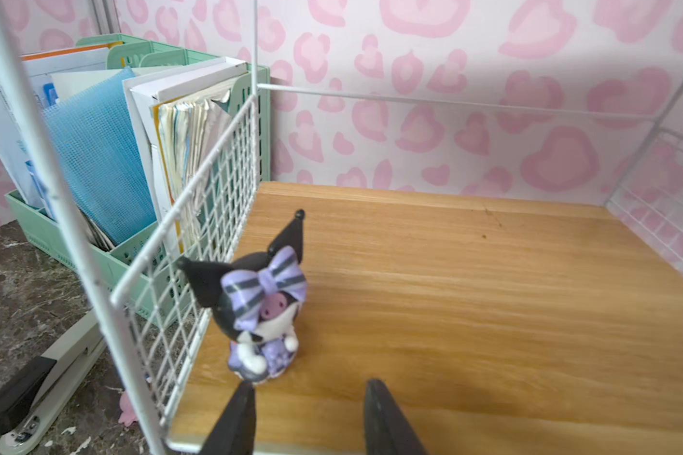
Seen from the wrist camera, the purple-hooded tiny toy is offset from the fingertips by 2.1 cm to the left.
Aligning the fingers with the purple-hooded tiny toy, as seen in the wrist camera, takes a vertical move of 1.5 cm up.
